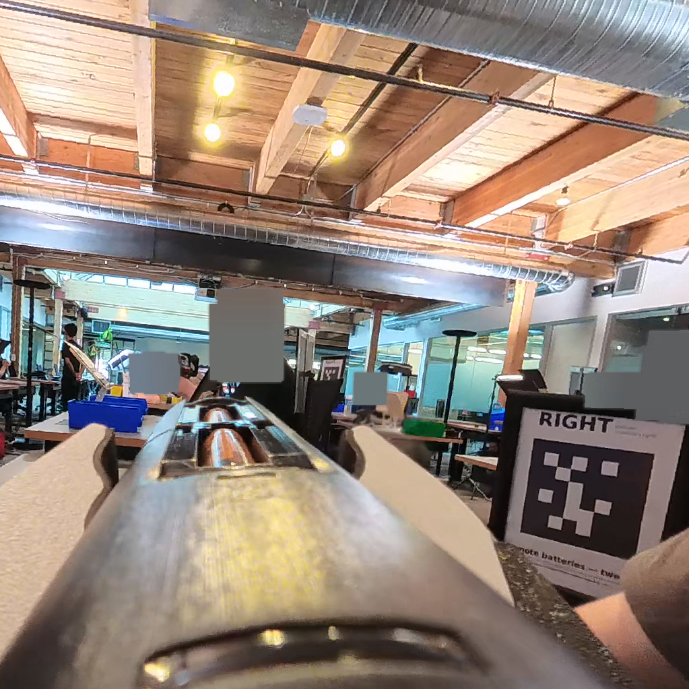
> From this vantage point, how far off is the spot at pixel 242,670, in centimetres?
4.3 centimetres
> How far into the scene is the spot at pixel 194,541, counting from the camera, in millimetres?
62 millimetres
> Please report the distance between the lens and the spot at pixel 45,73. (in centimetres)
480.2 centimetres
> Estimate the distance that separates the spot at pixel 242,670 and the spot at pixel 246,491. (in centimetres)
3.5 centimetres
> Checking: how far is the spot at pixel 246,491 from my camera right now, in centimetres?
7.6 centimetres
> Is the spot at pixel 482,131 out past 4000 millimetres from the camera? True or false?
true
